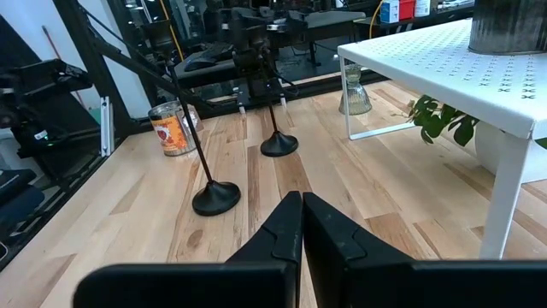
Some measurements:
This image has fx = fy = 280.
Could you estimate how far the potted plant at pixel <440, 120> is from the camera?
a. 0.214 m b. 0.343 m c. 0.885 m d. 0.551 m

b

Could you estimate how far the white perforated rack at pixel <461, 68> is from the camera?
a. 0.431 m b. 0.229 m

b

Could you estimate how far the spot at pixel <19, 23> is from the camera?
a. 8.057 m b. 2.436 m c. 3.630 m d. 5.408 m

b

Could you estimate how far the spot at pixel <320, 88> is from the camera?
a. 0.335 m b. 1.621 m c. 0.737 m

c

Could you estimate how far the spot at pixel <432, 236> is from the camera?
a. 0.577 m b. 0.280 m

b

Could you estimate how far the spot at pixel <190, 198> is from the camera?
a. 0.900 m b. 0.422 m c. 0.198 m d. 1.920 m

b

